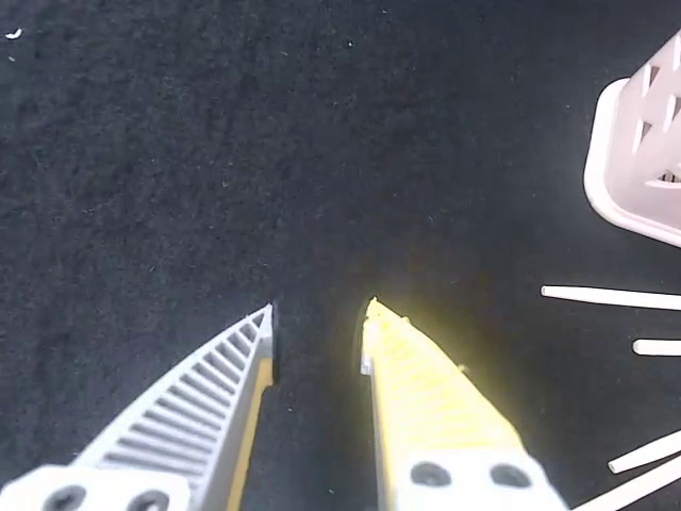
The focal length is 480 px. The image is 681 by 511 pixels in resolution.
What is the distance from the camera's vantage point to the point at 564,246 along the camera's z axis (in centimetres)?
19.1

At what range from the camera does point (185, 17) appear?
0.20 m

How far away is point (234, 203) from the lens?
0.18 meters

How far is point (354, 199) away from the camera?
0.19 metres

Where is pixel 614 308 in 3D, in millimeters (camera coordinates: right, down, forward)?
(109, 23, 185)

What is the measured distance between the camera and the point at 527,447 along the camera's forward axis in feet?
0.56

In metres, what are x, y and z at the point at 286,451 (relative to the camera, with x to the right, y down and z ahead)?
(-0.014, 0.068, 0.163)

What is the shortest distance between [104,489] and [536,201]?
0.18 metres

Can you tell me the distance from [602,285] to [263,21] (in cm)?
17.5

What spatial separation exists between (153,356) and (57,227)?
59 mm

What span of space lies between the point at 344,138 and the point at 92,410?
0.441ft

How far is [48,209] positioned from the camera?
17.8cm

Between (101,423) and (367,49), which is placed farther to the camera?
(367,49)

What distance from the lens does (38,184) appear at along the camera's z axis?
0.590 ft

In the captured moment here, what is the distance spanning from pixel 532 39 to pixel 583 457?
0.17 m

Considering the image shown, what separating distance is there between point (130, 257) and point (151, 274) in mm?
10

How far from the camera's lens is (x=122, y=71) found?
0.20 meters

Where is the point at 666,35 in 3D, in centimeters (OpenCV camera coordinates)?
(15.7, -9.9, 22.2)

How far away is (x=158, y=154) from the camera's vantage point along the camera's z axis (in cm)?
18.7
